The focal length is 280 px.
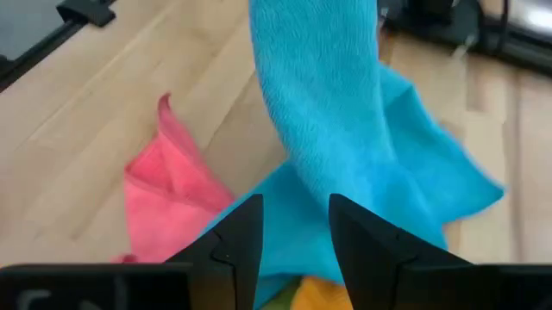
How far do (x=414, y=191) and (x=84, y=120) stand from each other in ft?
0.954

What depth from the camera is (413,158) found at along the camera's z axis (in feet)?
0.812

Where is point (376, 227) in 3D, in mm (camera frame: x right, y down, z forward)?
(28, 19, 76)

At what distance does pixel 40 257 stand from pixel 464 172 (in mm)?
342

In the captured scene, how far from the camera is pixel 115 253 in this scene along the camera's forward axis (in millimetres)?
198

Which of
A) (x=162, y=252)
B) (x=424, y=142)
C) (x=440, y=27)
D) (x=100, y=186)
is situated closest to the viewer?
(x=162, y=252)

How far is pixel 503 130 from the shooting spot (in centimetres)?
29.9

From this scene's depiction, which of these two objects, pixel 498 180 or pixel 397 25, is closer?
pixel 498 180

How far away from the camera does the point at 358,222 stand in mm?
79

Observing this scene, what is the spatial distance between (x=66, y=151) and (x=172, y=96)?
102 millimetres

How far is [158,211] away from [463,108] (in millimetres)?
327

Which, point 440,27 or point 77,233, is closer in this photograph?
point 77,233

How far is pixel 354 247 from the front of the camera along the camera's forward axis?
0.082 meters

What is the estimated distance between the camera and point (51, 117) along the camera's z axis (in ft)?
0.815

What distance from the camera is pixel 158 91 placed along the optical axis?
0.275 metres

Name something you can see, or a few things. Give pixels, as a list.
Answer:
- blue cloth (335,137)

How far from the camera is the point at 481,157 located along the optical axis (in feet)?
0.909

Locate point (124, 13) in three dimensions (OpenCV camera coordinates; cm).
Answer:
(-17.7, -17.1, 32.8)
